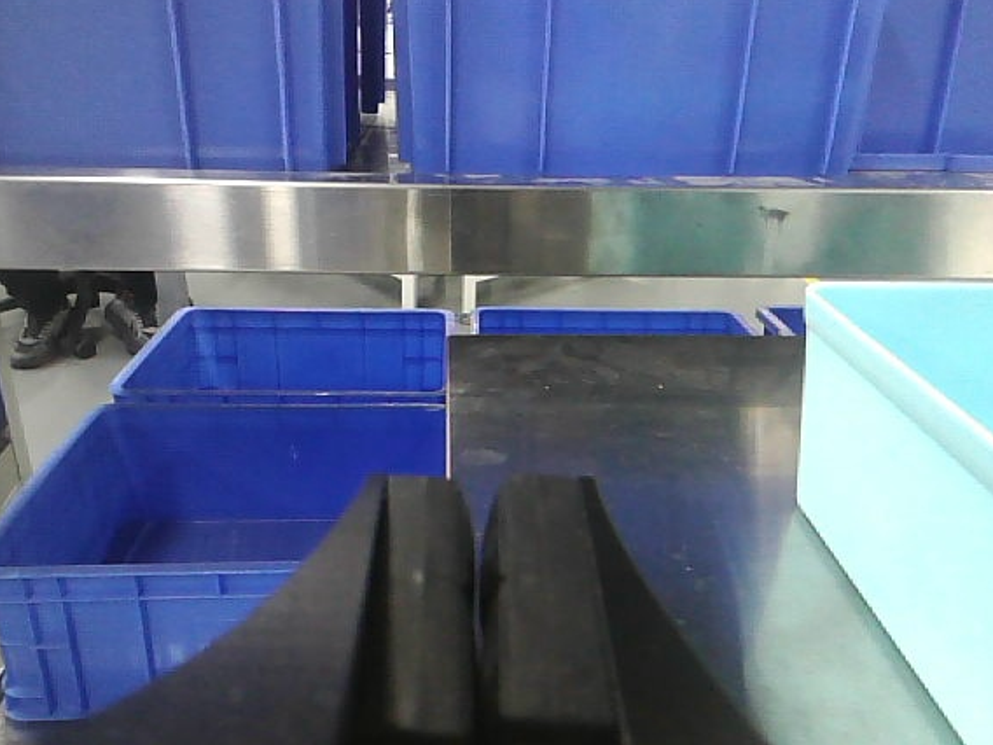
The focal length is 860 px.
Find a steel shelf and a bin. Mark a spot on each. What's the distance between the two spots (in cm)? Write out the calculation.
Steel shelf: at (437, 224), depth: about 55.7 cm
Bin: at (925, 490), depth: about 28.3 cm
Offset in the image plane: about 20.6 cm
Depth offset = 55.7 - 28.3 = 27.4 cm
Total distance = sqrt(offset in the image plane^2 + depth offset^2) = sqrt(20.6^2 + 27.4^2) = 34.3 cm
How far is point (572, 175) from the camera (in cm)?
61.1
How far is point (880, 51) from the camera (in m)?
0.687
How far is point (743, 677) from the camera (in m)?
0.308
